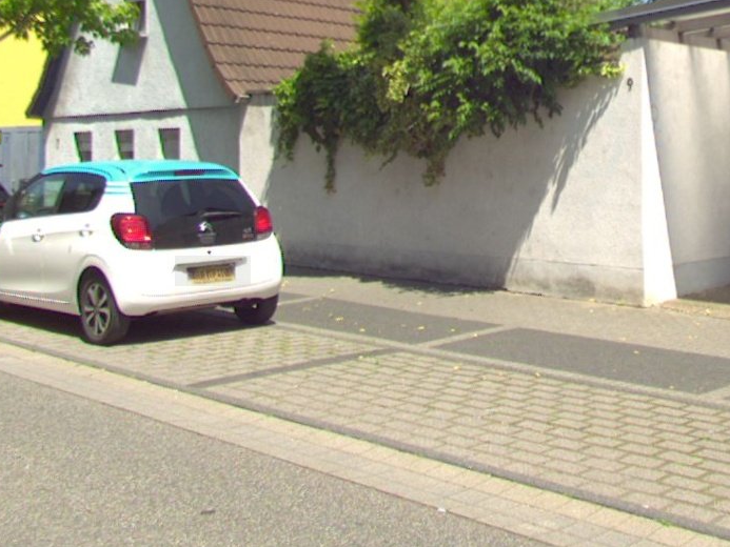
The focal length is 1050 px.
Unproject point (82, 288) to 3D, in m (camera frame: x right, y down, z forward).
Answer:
(-2.29, 0.09, 9.27)

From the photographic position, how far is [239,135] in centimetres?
1514

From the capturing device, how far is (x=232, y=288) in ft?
30.1

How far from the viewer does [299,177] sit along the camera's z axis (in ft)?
46.2

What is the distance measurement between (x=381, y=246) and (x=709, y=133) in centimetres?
424

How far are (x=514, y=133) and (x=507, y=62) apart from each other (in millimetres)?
1187

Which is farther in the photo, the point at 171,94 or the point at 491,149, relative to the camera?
the point at 171,94

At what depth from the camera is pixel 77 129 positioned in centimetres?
1888

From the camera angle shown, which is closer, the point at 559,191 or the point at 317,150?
the point at 559,191

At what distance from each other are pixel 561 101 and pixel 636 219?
1.49 meters

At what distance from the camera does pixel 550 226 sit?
35.6 feet

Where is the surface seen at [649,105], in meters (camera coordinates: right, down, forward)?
(2.76, -1.57, 9.86)

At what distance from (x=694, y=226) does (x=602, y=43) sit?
2073 millimetres

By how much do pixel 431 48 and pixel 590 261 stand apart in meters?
2.70

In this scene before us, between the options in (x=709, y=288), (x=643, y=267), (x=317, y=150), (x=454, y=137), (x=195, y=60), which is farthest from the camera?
(x=195, y=60)

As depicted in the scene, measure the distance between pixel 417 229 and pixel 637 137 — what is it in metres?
3.30

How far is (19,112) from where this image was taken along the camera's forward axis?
910 inches

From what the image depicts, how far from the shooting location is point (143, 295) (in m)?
8.72

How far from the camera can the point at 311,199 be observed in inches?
547

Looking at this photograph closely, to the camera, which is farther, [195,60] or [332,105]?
[195,60]

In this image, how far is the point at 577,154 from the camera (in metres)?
10.5

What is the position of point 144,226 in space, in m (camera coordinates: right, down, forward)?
(-1.74, -0.39, 8.88)

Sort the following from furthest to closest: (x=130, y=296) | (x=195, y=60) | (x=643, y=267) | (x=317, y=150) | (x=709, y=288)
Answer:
(x=195, y=60), (x=317, y=150), (x=709, y=288), (x=643, y=267), (x=130, y=296)
